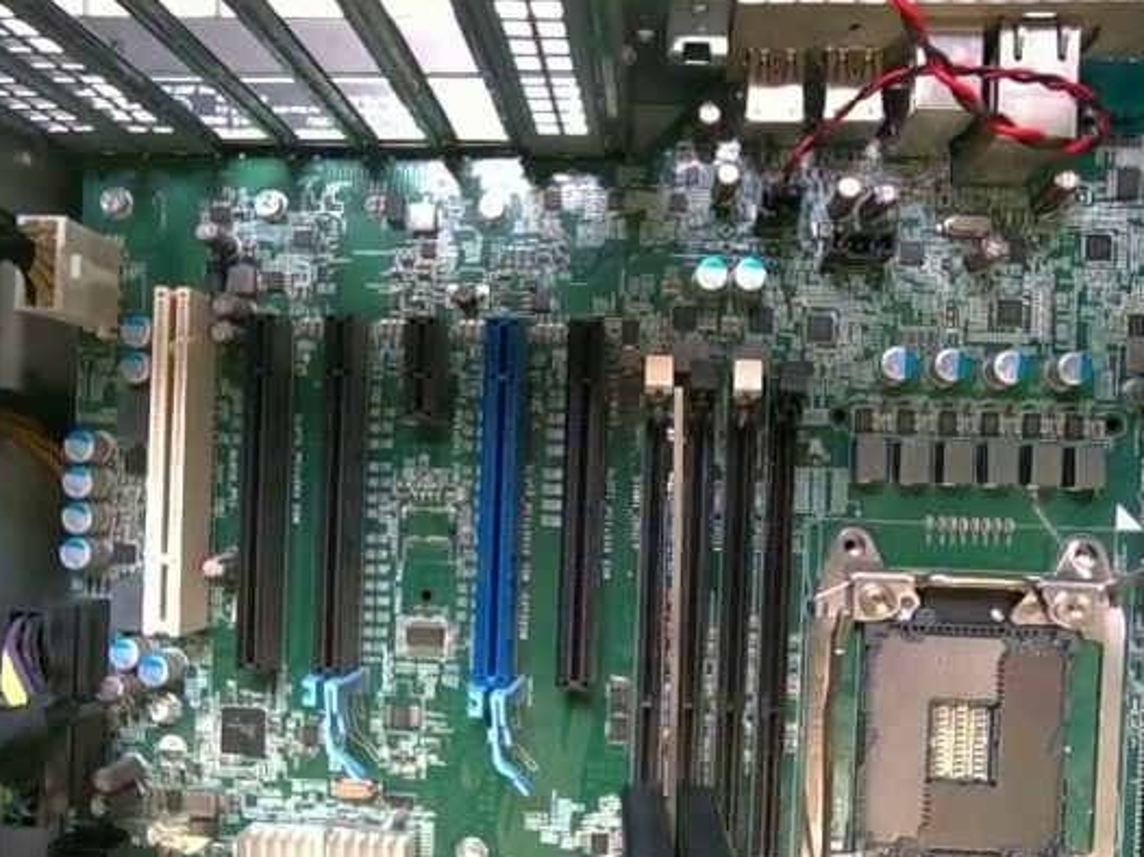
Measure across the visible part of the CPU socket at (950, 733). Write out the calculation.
Real span ≈ 7.6 cm
Edges: (808, 728), (1121, 740)
Apparent span = sqrt((1121 - 808)^2 + (740 - 728)^2) = 313 px
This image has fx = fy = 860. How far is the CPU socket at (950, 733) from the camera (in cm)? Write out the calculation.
Distance from the camera = focal length * real span / apparent span = 860 * 7.6 / 313 = 20.9 cm
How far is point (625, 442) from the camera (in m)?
0.216
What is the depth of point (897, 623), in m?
0.210
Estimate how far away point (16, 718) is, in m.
0.165
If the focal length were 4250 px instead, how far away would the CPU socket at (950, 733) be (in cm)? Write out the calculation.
Distance from the camera = focal length * real span / apparent span = 4250 * 7.6 / 313 = 103.2 cm
